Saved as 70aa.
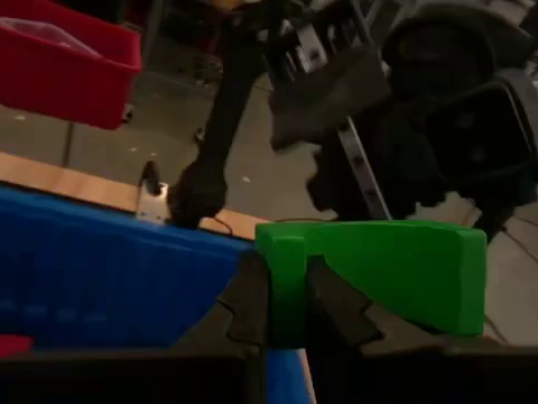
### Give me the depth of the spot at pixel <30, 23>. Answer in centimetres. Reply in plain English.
I'd say 106.6 cm.

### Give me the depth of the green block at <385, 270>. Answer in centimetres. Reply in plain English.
About 11.0 cm from the camera.

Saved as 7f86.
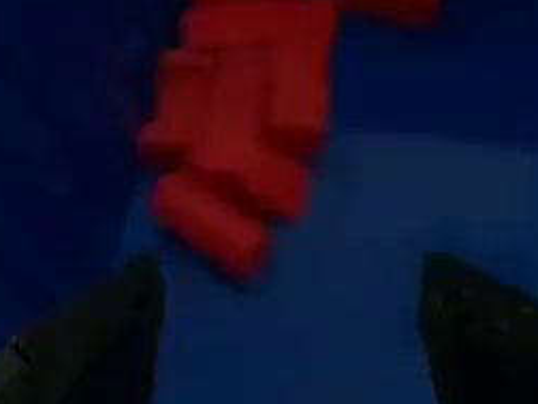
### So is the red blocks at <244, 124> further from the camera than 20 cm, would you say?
yes

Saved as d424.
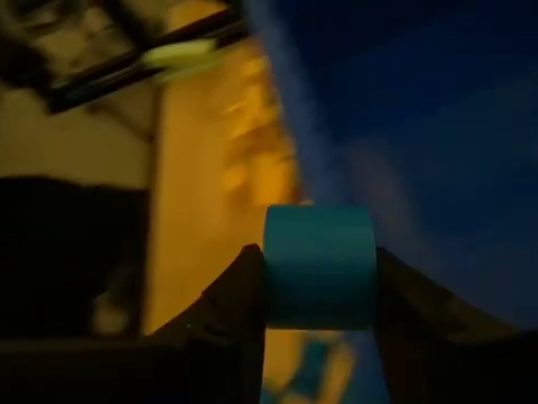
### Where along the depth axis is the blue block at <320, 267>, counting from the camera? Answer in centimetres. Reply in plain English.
Its depth is about 9.5 cm.

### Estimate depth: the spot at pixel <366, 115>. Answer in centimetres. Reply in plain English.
That's 45.9 cm.

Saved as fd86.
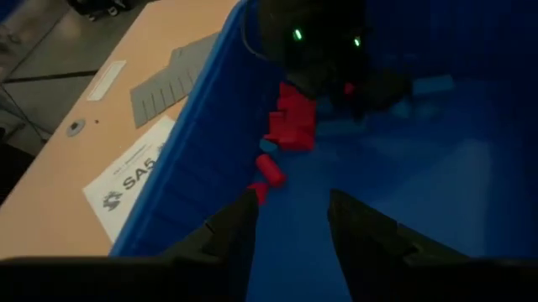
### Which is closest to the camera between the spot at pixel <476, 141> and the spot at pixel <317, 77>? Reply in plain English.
That would be the spot at pixel <317, 77>.

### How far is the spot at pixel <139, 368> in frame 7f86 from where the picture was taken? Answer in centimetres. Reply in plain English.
It's about 9.0 cm away.

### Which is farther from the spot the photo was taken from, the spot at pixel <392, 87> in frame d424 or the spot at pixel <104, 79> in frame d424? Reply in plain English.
That would be the spot at pixel <104, 79> in frame d424.

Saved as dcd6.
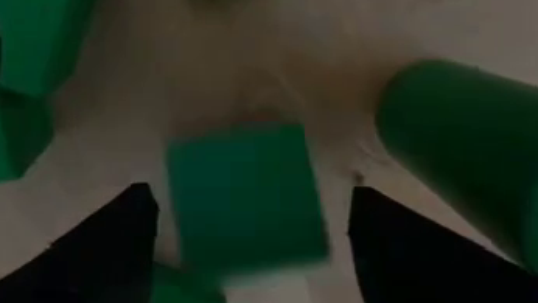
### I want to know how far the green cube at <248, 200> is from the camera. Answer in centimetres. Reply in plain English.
10.7 cm from the camera.

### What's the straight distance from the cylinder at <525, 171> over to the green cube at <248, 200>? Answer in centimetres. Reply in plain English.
I'd say 5.0 cm.

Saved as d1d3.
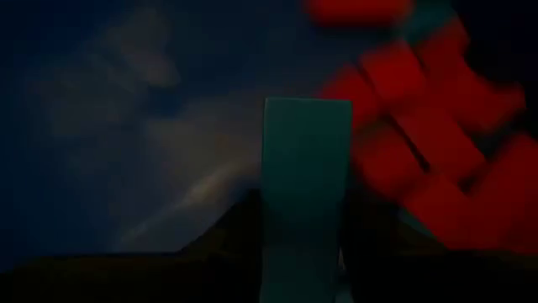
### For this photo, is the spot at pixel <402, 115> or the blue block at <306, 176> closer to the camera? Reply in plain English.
The blue block at <306, 176>, I think.

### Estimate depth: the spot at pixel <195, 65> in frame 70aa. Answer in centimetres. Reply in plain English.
The spot at pixel <195, 65> in frame 70aa sits about 334.9 cm away.

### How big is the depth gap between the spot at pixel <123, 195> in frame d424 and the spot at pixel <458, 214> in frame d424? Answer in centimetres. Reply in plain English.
The gap is 16.1 cm.

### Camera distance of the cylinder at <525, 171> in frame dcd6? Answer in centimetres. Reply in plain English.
About 8.4 cm from the camera.

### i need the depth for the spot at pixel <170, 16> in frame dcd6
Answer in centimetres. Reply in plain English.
Its depth is about 12.1 cm.

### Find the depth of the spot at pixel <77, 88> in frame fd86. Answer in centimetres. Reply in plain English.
Maybe 261.3 cm.

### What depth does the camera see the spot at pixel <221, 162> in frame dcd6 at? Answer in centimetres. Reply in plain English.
Approximately 10.8 cm.

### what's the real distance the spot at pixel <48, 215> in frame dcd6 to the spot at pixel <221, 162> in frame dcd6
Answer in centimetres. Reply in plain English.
Best guess: 5.9 cm.

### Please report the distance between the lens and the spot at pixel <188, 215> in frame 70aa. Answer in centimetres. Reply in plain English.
Maybe 60.4 cm.

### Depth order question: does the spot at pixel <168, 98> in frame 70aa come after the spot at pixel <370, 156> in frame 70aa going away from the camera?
yes

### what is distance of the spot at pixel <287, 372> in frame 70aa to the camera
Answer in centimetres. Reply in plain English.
Roughly 30.6 cm.

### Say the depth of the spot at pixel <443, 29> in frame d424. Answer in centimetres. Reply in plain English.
It's 45.8 cm away.

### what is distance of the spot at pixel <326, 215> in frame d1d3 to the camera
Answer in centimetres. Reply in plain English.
9.5 cm from the camera.

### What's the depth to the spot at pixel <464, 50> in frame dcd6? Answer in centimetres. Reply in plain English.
Approximately 13.4 cm.

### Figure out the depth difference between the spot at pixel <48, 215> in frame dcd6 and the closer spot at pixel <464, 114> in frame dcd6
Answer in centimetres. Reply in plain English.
Around 3.1 cm deeper.

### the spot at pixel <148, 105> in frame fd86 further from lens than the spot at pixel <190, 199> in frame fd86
yes

